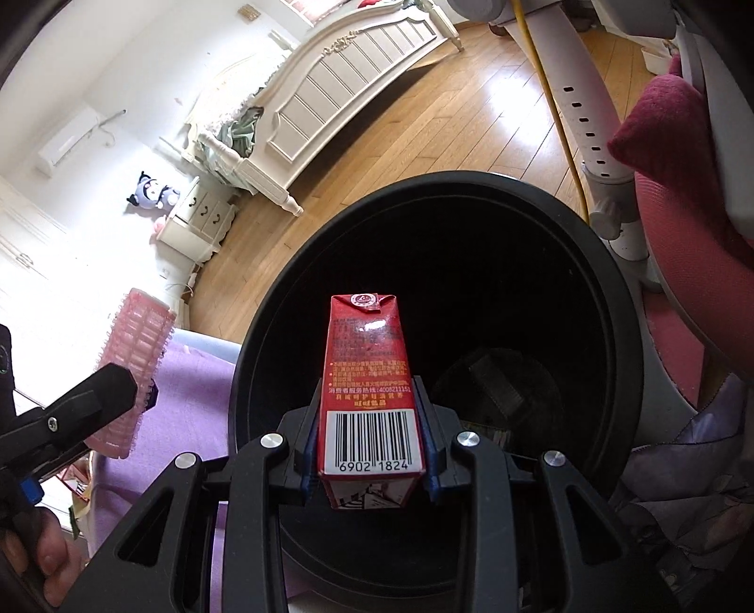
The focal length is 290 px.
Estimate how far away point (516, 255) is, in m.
0.18
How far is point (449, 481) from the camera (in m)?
0.07
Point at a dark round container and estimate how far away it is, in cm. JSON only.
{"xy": [485, 260], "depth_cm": 20.8}
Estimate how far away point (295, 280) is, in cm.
25.3
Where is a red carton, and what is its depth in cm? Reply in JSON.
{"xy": [370, 465], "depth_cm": 7.8}
